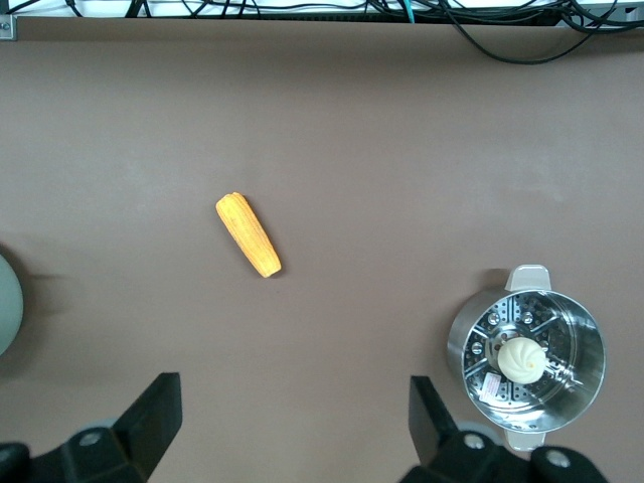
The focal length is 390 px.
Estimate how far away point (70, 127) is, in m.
0.681
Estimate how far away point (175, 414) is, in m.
0.145
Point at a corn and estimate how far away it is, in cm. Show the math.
Pixel: (249, 233)
Edge pixels: (224, 195), (274, 274)
Size in pixels = sqrt((274 - 224)^2 + (274 - 195)^2) = 93 px
True size ≈ 15.6 cm
Depth = focal length * true size / size in pixels = 390 * 15.6 / 93 = 65.4 cm
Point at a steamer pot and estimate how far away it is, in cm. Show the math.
Pixel: (576, 370)
Edge pixels: (476, 295), (580, 414)
Size in pixels = sqrt((580 - 476)^2 + (414 - 295)^2) = 158 px
True size ≈ 25.1 cm
Depth = focal length * true size / size in pixels = 390 * 25.1 / 158 = 62.0 cm
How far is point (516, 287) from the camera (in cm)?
63.6
